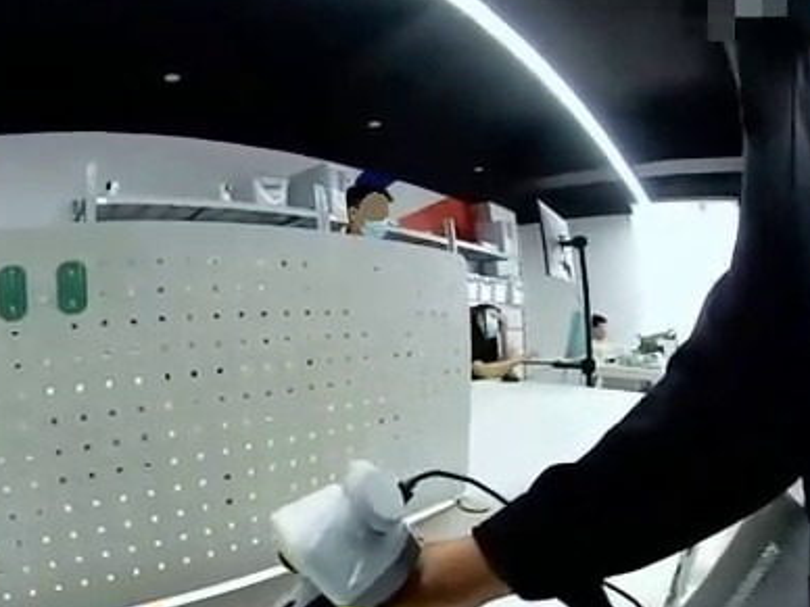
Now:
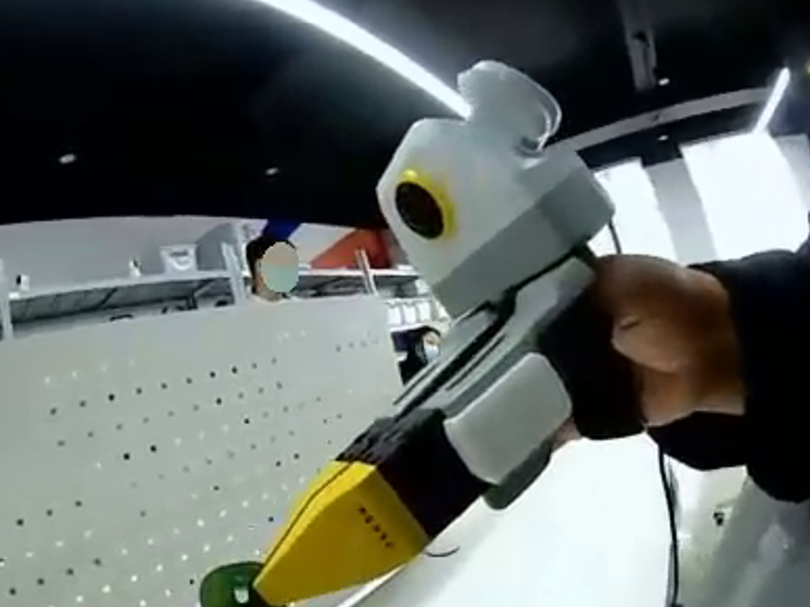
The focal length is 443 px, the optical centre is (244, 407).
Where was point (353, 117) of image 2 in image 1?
[461, 88]
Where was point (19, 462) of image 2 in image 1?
[120, 329]
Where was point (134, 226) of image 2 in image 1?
[229, 153]
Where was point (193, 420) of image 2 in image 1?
[282, 324]
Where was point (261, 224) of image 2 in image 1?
[357, 173]
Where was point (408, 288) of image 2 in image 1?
[488, 267]
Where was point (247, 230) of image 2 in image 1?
[342, 176]
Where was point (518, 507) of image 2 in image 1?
hidden
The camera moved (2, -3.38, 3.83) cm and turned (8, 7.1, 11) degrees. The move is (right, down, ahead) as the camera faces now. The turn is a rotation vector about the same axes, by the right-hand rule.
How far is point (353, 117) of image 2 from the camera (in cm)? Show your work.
In image 1: (461, 88)
Lens distortion: too large to triangulate
Depth by eye: about 276.4 cm
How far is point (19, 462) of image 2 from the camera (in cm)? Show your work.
In image 1: (120, 329)
Lens distortion: too large to triangulate
Depth by eye: about 31.1 cm
